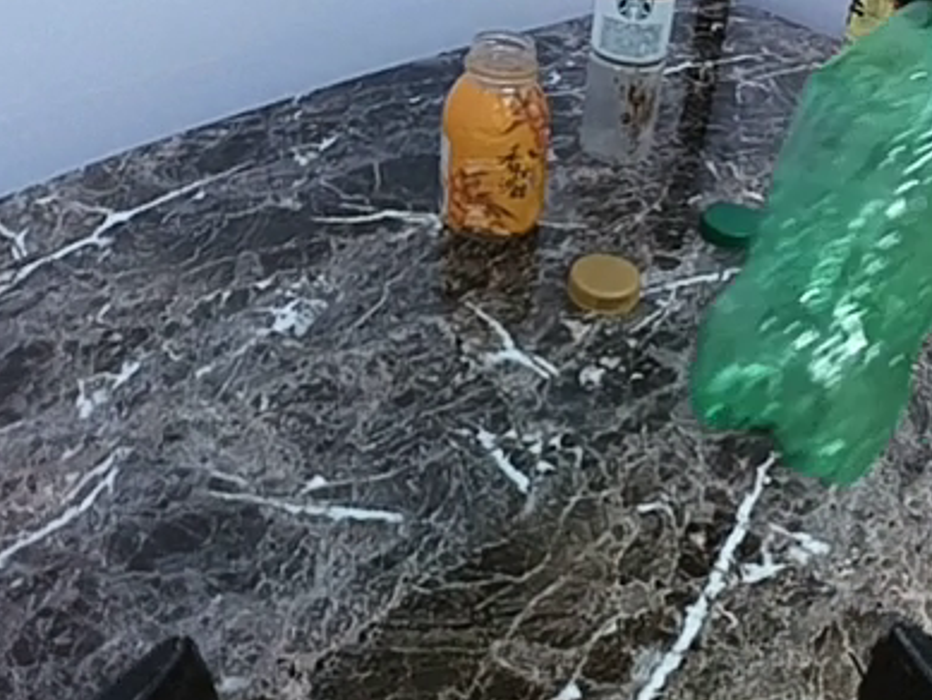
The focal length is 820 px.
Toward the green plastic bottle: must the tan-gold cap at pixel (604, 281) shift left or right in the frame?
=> right
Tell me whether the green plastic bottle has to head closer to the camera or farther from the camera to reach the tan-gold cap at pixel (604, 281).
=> farther
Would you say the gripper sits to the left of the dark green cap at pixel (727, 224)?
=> Yes
